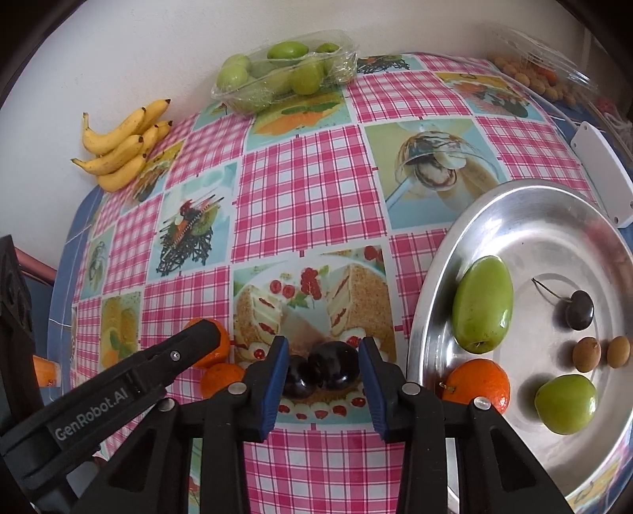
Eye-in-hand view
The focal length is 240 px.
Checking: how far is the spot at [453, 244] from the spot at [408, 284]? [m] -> 0.043 metres
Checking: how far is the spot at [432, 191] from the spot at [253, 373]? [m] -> 0.171 metres
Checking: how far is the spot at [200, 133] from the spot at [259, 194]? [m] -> 0.213 metres
